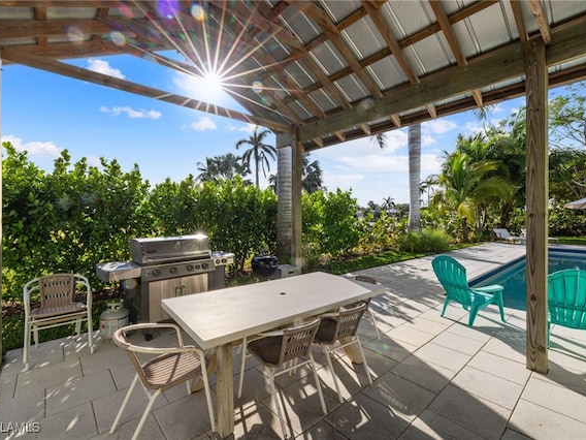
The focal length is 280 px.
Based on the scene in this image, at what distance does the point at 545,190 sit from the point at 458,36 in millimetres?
1839

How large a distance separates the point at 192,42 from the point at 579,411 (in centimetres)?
572

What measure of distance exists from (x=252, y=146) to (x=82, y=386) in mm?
26389

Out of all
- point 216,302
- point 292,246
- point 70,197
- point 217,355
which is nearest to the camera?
point 217,355

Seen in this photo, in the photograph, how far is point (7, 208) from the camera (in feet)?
12.4

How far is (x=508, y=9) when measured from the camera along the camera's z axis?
254 cm

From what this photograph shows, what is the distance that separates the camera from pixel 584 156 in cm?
1502

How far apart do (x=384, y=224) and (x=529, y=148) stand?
777cm

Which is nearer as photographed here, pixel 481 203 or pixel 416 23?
pixel 416 23

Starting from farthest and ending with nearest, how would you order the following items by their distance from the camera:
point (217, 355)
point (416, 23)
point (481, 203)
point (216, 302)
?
1. point (481, 203)
2. point (416, 23)
3. point (216, 302)
4. point (217, 355)

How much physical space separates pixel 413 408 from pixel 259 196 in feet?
16.9

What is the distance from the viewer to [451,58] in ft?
10.5

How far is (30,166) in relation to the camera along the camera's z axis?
3.93 m

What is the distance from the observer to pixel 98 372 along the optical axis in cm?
281

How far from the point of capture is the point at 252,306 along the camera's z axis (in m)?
2.42

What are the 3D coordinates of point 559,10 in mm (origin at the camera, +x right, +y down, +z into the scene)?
(2376, -1859, 2421)

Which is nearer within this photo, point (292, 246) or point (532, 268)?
point (532, 268)

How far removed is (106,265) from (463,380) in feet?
14.1

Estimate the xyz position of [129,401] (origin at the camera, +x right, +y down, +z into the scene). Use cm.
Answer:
(-137, 152, 237)

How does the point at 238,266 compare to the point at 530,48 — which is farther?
the point at 238,266

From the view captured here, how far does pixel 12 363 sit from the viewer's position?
298cm

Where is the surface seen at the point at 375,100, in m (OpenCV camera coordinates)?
(1.24, -1.80, 4.18)

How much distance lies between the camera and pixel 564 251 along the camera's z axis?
10731 millimetres
